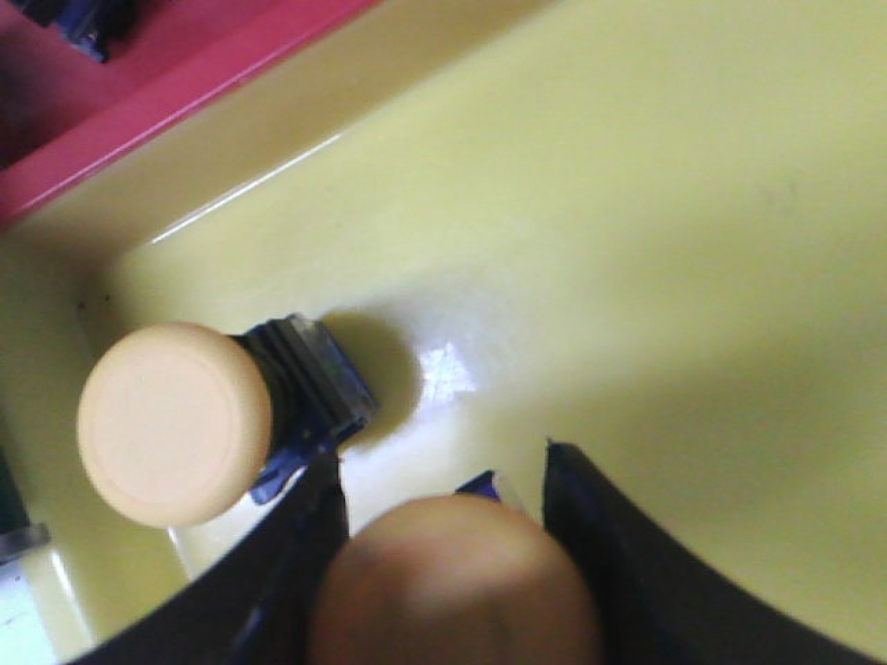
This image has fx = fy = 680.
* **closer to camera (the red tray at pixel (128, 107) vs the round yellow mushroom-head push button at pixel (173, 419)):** the round yellow mushroom-head push button
